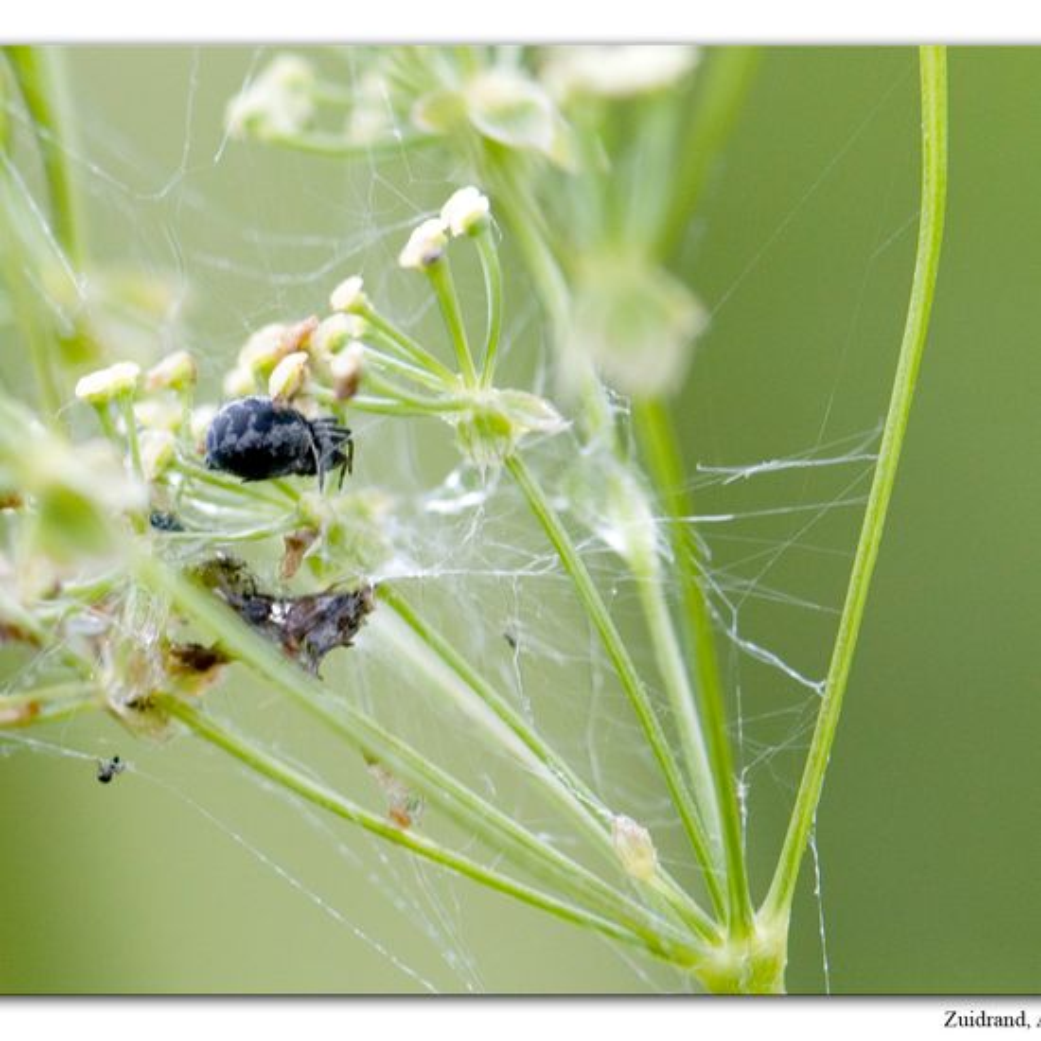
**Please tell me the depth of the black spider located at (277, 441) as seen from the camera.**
3 inches

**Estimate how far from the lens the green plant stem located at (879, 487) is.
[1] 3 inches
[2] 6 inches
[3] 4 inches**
1

